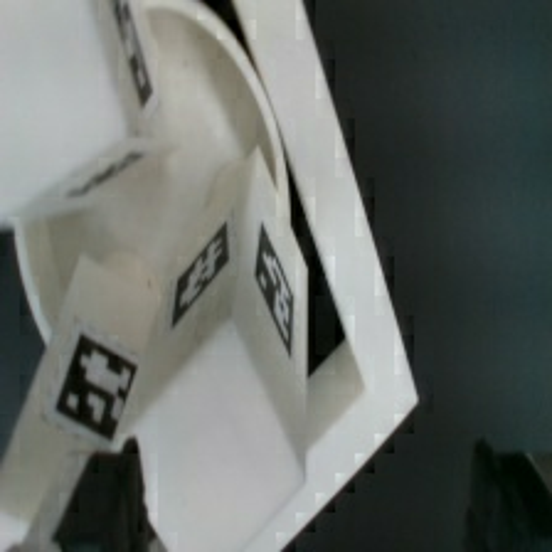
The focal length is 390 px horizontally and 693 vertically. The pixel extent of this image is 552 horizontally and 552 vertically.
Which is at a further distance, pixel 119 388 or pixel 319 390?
pixel 319 390

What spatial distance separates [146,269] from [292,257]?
7.1 centimetres

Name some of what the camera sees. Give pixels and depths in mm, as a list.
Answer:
- tagged legs (235, 272): 104 mm

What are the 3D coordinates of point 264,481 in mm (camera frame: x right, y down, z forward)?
(-4, 32, 104)

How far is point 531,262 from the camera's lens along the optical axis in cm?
21.8

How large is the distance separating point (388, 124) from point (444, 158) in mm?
33

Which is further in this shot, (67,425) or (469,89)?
(469,89)

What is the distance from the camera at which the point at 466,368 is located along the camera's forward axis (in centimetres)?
22.5

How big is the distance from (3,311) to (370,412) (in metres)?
0.17

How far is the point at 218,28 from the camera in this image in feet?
0.46

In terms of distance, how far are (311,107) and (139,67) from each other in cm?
6.7

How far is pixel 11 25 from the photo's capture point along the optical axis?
0.252 feet

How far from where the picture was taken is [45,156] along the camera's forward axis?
0.08 metres

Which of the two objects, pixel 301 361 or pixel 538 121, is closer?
pixel 301 361

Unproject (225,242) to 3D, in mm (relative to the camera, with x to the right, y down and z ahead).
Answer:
(-17, -5, 121)

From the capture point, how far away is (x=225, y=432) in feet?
0.33

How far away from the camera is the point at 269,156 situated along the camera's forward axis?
0.17m

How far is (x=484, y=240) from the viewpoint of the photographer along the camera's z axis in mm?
210
